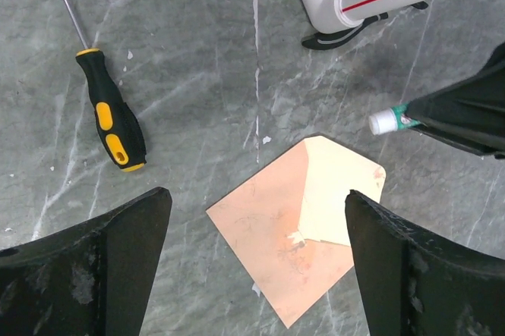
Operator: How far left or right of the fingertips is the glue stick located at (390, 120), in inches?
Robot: Roughly 4 in right.
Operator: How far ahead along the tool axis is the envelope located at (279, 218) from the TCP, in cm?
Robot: 7 cm or so.
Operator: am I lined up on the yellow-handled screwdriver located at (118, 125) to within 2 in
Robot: no
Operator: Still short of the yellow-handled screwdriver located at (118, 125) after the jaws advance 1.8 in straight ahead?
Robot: yes
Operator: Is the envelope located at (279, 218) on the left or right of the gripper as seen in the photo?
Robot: Pretty sure it's right.
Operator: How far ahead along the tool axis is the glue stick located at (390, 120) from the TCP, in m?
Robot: Something like 0.11 m.
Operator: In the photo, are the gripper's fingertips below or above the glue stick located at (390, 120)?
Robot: In the photo, the gripper's fingertips are below the glue stick located at (390, 120).
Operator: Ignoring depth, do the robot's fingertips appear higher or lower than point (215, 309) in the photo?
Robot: In the photo, the robot's fingertips appear higher than point (215, 309).
